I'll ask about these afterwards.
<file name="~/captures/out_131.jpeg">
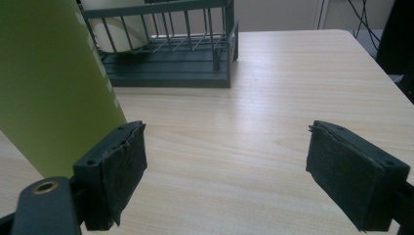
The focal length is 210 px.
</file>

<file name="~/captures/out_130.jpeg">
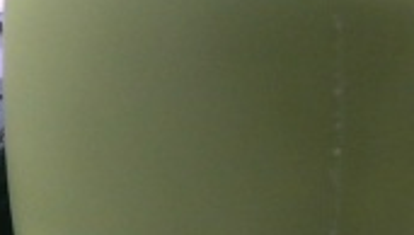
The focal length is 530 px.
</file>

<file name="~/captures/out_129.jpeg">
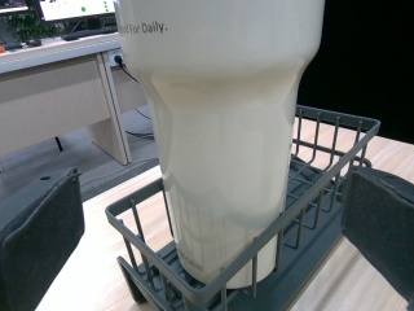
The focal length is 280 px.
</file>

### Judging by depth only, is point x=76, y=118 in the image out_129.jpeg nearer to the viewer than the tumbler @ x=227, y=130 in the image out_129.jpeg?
No

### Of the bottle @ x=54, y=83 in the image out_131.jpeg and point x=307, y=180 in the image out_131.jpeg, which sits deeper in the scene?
point x=307, y=180 in the image out_131.jpeg

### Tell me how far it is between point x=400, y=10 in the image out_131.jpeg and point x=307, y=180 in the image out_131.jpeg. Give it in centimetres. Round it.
132

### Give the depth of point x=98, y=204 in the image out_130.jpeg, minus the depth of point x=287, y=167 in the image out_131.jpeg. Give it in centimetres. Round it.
-11

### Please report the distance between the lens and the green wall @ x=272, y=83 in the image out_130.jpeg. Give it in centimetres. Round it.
5

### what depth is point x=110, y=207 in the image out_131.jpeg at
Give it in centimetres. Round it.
7

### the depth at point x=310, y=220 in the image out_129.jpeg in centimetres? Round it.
27

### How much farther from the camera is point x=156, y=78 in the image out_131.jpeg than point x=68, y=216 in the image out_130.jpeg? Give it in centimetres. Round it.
23

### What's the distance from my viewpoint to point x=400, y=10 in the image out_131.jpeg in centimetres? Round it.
100

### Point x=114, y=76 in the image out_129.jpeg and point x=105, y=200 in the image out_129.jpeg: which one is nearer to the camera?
point x=105, y=200 in the image out_129.jpeg

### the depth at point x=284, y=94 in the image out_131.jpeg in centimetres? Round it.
25

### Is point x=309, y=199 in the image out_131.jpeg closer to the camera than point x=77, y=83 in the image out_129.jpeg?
Yes

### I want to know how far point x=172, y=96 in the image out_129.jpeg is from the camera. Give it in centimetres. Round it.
13

